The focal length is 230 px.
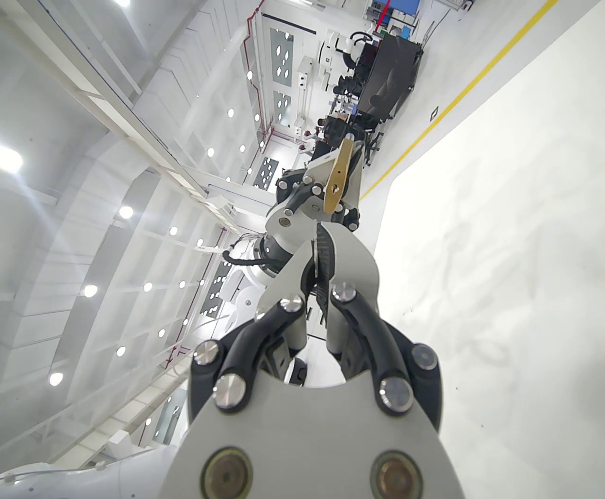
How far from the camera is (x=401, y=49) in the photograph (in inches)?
126.23

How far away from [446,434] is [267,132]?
768.1cm

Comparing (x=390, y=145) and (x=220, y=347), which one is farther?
(x=390, y=145)

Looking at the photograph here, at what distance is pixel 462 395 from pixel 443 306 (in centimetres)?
11.0

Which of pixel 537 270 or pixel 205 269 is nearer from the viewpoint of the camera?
pixel 537 270

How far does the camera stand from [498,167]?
0.948 feet

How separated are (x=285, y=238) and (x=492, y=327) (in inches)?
9.13

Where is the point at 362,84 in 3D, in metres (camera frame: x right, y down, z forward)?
(0.837, -2.391, 3.643)

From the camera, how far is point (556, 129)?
221 mm

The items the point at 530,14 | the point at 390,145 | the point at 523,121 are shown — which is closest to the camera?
the point at 523,121

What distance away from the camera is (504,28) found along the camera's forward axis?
1.46 m

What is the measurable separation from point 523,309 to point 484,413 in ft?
0.35

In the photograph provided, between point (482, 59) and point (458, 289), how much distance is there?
87.59 inches

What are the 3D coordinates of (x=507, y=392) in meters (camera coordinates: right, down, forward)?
(0.175, 0.146, 0.188)

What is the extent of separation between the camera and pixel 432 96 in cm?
239.2

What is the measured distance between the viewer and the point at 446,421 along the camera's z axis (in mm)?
238

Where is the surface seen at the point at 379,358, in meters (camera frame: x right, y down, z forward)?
(0.020, 0.037, 0.064)

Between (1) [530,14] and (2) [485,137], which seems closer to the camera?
(2) [485,137]

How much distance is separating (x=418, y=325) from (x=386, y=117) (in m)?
4.13

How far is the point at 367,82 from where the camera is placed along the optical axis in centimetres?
339.3

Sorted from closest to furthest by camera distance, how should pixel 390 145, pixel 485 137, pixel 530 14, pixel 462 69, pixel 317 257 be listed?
pixel 317 257 → pixel 485 137 → pixel 530 14 → pixel 462 69 → pixel 390 145

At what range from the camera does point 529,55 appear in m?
1.17

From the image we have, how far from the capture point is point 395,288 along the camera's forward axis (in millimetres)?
458
